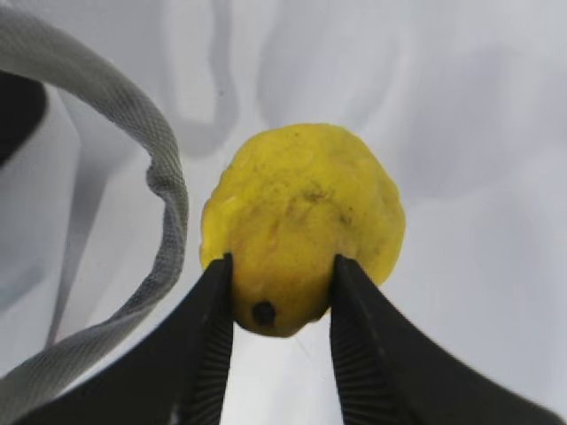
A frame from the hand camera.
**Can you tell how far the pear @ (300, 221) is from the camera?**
0.113m

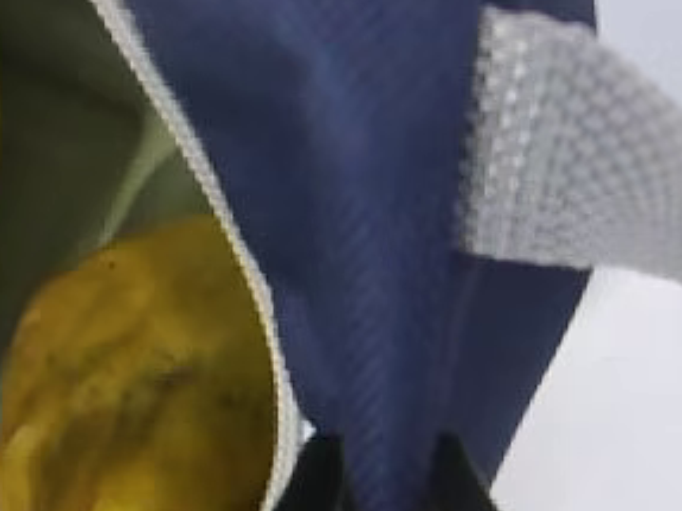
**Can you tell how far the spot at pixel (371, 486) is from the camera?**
0.097m

